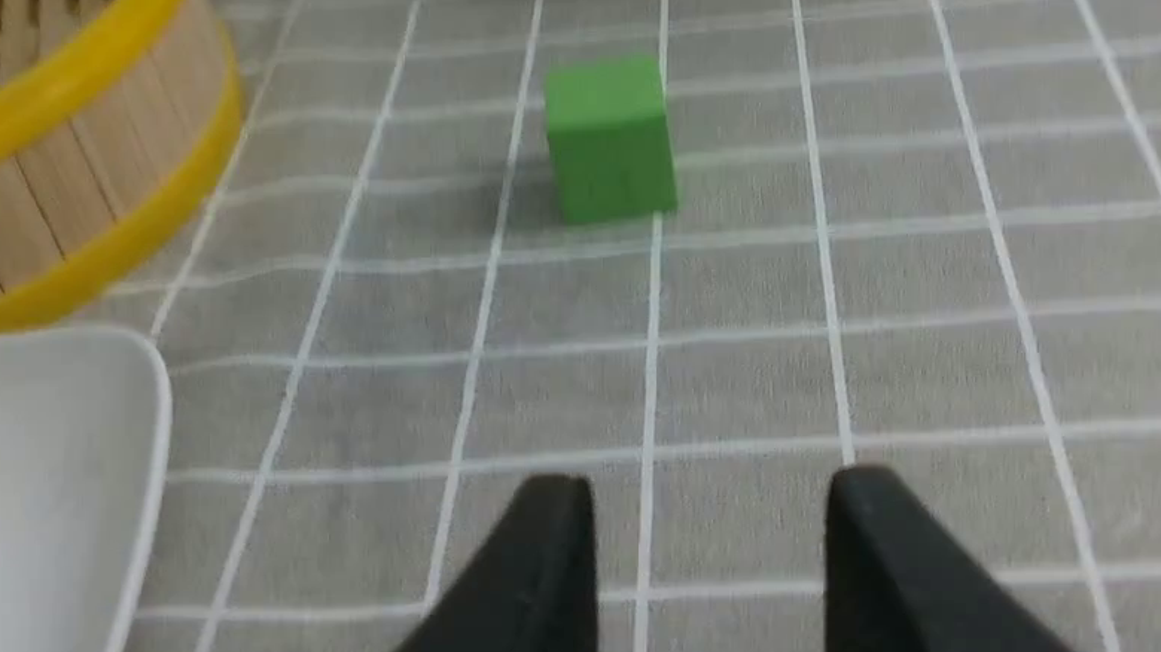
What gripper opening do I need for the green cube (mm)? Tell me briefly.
Roughly 34 mm.
